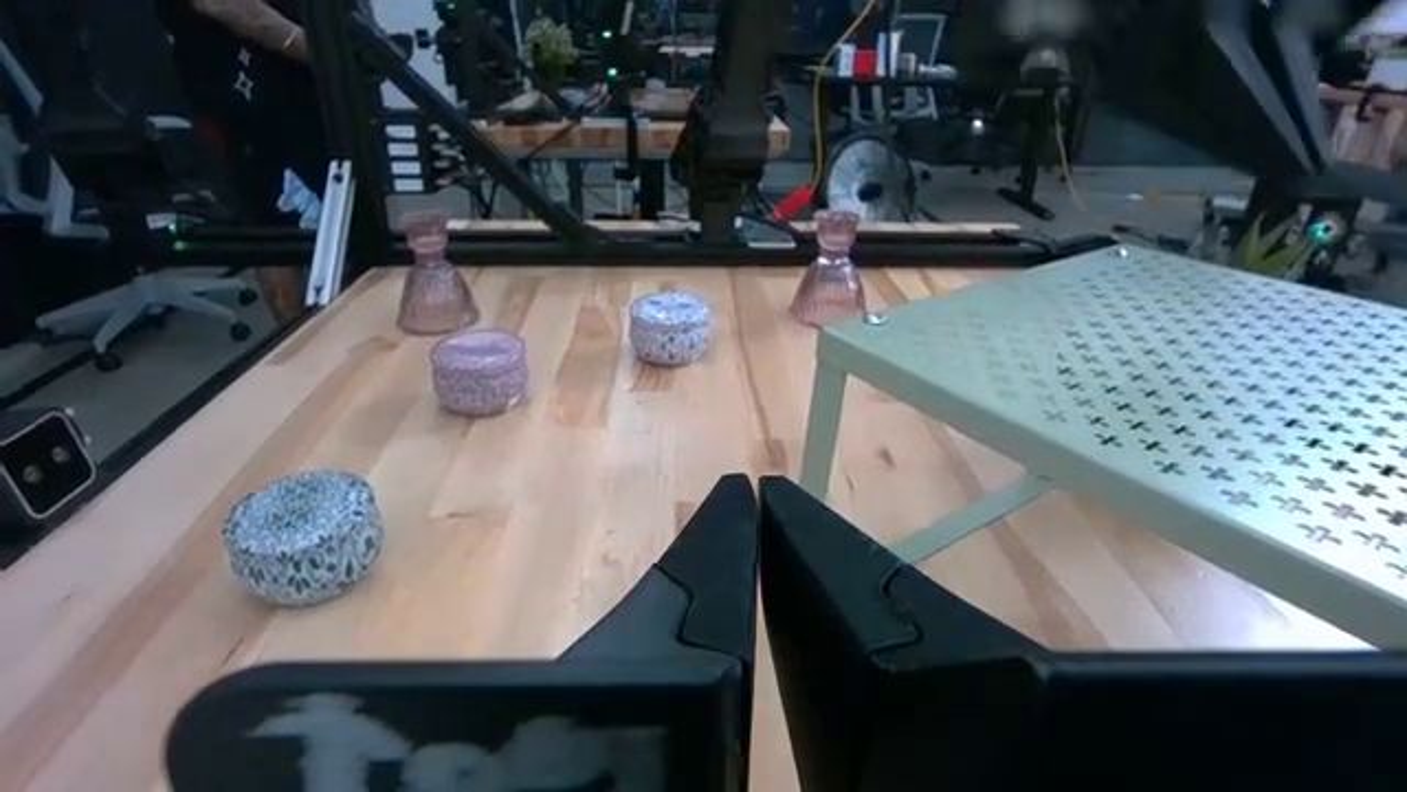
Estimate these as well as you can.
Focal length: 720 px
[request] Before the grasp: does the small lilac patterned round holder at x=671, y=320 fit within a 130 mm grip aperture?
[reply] Yes
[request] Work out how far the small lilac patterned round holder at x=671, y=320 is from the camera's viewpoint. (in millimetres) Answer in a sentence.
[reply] I'd say 526 mm.
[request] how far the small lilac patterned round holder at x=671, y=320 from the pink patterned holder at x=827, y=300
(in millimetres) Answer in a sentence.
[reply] It comes to 161 mm.
